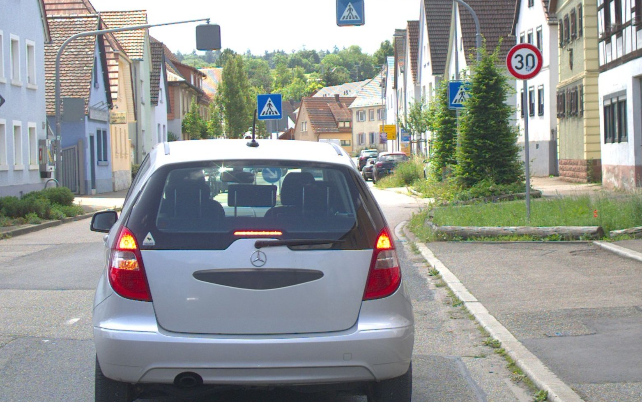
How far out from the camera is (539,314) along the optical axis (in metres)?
12.9

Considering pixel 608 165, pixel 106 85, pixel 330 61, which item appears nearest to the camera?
pixel 330 61

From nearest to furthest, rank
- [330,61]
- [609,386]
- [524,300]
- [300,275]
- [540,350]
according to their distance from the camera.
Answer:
[300,275] < [609,386] < [540,350] < [524,300] < [330,61]

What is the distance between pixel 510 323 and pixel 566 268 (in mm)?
4973

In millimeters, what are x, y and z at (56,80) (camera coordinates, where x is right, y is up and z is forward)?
(-8598, 3891, 45480)

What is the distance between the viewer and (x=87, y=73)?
5289 cm

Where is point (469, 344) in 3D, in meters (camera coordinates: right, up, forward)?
(1.19, -1.15, 11.38)

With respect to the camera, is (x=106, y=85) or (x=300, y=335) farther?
(x=106, y=85)

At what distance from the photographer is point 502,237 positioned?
2220 centimetres

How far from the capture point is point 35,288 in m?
16.0

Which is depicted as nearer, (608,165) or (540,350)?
(540,350)

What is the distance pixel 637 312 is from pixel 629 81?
27.1m

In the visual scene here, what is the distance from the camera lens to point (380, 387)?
7.41 m

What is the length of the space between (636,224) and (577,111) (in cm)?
3056

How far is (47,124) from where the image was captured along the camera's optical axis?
4413 cm

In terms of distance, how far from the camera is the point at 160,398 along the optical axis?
7.71m

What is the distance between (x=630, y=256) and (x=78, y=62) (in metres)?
37.5

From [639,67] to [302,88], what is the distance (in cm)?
980

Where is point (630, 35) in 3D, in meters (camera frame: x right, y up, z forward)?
(8.49, 4.50, 38.76)

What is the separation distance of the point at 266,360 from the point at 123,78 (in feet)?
172

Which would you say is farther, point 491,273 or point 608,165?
point 608,165

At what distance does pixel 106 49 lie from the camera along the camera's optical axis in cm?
5361

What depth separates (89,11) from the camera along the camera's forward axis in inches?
2423
